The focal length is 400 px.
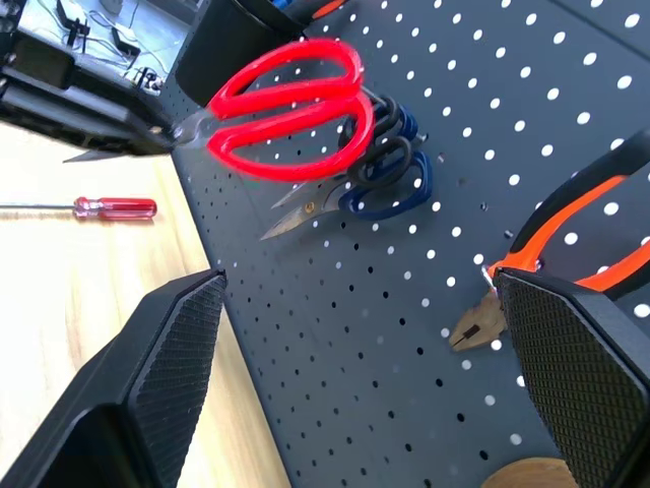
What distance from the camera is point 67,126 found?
174mm

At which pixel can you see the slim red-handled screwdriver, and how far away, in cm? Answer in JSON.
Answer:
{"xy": [102, 206], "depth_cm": 42.8}

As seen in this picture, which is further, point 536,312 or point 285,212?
point 285,212

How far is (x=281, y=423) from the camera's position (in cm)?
36.5

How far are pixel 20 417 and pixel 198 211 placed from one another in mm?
293

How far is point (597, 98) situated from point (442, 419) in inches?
8.14

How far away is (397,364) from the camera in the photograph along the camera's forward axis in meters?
0.28

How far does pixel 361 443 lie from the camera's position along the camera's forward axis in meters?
0.30

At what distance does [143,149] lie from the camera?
0.20m

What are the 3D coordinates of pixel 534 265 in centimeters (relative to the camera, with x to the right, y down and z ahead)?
(10.3, 1.1, 19.2)

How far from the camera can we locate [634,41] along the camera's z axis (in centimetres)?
19.9

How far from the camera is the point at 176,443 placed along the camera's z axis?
2.78 inches

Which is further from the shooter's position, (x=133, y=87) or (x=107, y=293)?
(x=107, y=293)

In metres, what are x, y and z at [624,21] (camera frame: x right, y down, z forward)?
(0.155, -0.113, 0.202)

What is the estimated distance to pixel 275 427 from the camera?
37.0 cm

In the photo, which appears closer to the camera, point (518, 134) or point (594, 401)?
point (594, 401)

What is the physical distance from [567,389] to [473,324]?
0.575ft

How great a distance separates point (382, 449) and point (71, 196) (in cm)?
39.8
